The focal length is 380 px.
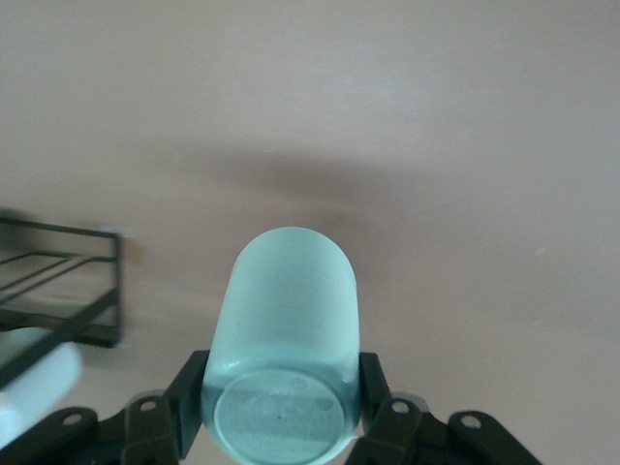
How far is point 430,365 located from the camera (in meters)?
0.412

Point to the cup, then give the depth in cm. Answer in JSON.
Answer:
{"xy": [286, 310], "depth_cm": 13.9}

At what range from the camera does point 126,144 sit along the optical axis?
360mm

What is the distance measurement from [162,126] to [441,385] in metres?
0.401

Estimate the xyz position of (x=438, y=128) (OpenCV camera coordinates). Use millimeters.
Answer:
(116, -97, 343)

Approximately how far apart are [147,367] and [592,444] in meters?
0.523

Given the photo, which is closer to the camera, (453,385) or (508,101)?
(508,101)

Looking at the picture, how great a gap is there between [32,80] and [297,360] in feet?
1.279

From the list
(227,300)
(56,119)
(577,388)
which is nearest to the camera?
(227,300)

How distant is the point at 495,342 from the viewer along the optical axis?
402 mm

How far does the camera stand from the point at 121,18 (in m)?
0.329

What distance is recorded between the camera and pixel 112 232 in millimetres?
385

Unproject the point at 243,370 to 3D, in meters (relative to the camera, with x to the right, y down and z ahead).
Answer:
(-0.022, 0.044, 0.120)

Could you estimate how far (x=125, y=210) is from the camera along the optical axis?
0.379 m

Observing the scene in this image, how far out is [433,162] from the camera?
0.352 m

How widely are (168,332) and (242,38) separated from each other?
31.2 centimetres

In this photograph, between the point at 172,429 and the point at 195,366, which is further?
the point at 195,366

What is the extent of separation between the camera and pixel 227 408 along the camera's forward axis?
0.405 feet
